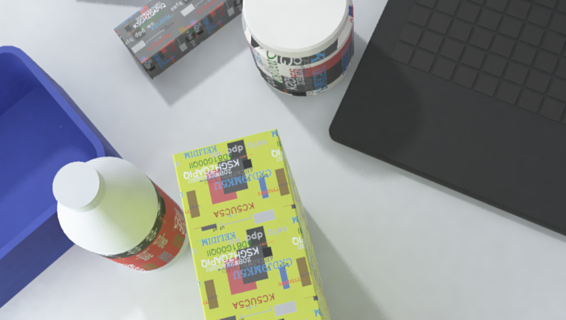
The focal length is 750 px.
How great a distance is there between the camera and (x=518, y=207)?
1.972ft

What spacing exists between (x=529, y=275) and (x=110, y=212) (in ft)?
1.094

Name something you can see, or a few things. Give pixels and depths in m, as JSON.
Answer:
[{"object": "bottle", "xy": [120, 214], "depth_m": 0.495}]

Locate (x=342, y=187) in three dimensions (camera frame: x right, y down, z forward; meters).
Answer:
(0.050, 0.023, 0.632)

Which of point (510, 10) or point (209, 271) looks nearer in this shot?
point (209, 271)

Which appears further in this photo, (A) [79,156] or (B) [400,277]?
(A) [79,156]

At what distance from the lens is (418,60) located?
0.642m

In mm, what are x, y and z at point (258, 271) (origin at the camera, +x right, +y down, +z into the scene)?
(-13, 60, 406)

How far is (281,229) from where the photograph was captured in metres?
0.411

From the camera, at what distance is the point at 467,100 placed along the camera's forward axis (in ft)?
2.064

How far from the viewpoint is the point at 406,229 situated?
2.025ft

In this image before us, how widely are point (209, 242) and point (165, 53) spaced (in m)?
0.282

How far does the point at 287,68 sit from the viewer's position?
23.31 inches

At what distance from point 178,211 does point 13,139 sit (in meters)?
0.181

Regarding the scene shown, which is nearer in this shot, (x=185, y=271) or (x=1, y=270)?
(x=1, y=270)

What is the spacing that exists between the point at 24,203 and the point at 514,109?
0.426 metres

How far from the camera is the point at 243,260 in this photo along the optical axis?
409 millimetres

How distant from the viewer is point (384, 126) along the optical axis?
2.067 feet
